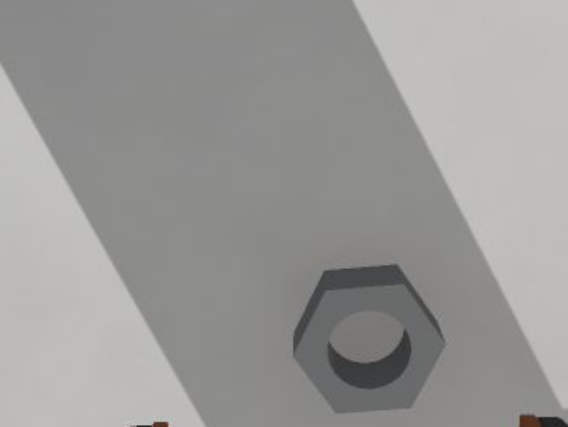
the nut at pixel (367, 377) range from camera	0.28 m.
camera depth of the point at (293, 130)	0.27 m.
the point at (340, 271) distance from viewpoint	0.28 m.
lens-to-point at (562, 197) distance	0.28 m.
